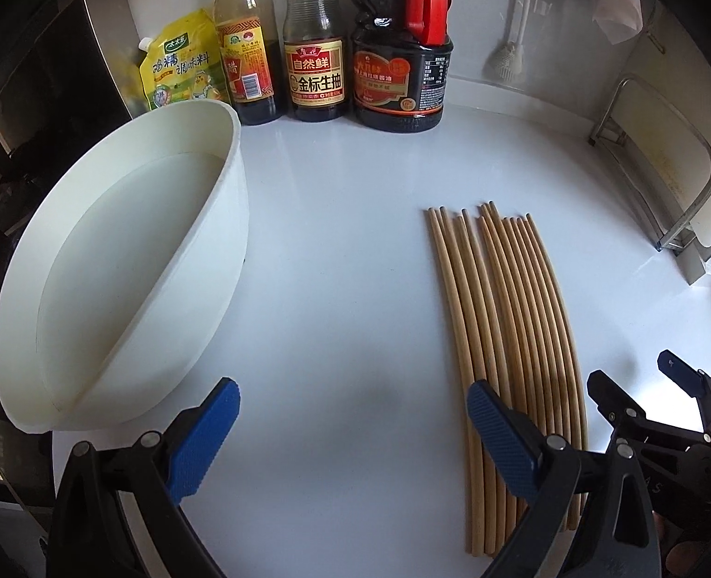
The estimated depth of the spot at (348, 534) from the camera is 0.108 meters.
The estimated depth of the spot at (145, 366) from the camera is 0.094 meters.
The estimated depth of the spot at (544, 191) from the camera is 0.224 meters.
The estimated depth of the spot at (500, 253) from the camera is 0.184 meters.
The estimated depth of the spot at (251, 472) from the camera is 0.124 meters.
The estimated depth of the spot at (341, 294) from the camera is 0.175 meters.
